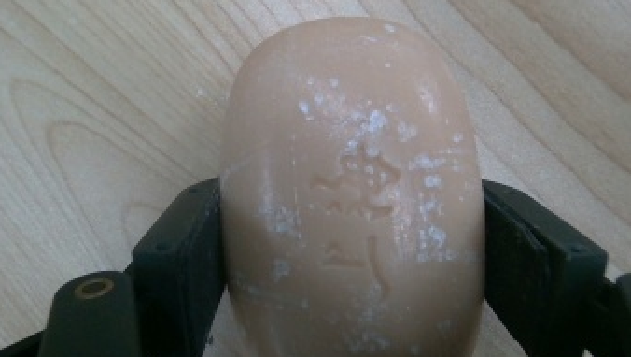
Query: closer one? pixel column 534, row 333 / pixel column 624, row 219
Result: pixel column 534, row 333
Query: Is pixel column 314, row 258 at less than 10 centimetres from the camera? Answer yes or no.
Result: yes
Query: How much deeper does pixel column 603, row 99 sit in the image than pixel column 161, row 234, in cm? A rough figure will do. Spell it out.
Result: four centimetres
Query: Could you estimate how far pixel column 536, row 337 is from the camera, in cm? A rough figure will do. Spell it out.
Result: seven centimetres
Query: how far apart pixel column 603, row 99 and pixel column 536, row 337
(Unit: cm) A rough figure will do. Spell it out.
Result: seven centimetres
Query: Quick check: how far is pixel column 534, row 333 from pixel column 314, row 258, in cm? A rough figure will do. Spell it out.
Result: four centimetres
